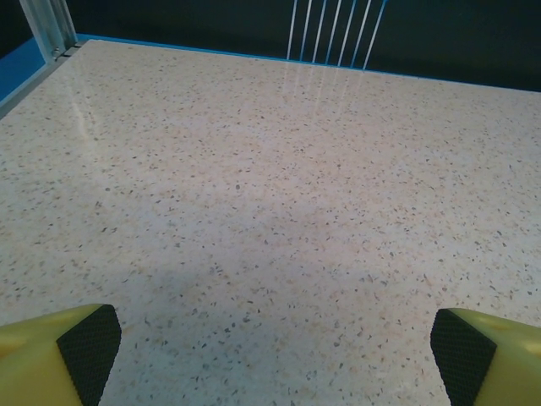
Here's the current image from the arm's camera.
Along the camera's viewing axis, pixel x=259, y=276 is 8 in out.
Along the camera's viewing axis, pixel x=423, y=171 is 12 in out.
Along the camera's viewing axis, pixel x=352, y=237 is 9 in out.
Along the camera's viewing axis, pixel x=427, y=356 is 7 in out.
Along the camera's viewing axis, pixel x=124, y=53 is 16 in out.
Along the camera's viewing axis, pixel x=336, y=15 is 16 in out.
